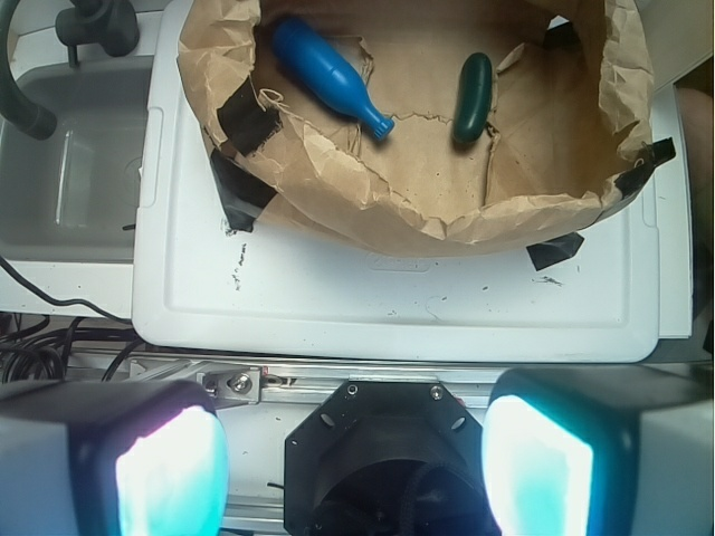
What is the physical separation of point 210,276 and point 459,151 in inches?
8.32

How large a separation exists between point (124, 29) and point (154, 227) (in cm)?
17.6

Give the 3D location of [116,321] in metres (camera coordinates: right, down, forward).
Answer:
(-0.181, 0.039, 0.292)

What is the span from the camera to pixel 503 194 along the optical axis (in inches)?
10.76

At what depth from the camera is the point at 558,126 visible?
0.898 feet

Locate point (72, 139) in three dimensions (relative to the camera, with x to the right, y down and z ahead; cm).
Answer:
(-27.3, -13.7, 35.6)

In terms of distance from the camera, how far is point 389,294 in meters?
0.270

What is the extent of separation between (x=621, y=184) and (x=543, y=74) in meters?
0.167

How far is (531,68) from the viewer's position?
27.5 centimetres

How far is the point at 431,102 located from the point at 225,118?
0.180m

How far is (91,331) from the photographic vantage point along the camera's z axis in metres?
0.295

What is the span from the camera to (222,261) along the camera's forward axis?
0.906 feet

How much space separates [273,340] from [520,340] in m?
0.180

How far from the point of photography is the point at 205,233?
0.278 m

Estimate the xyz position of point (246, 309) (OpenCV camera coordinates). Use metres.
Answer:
(-0.069, 0.027, 0.273)

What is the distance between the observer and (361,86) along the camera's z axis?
0.848ft

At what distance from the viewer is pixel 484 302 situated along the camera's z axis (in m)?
0.268

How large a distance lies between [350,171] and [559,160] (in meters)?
0.205
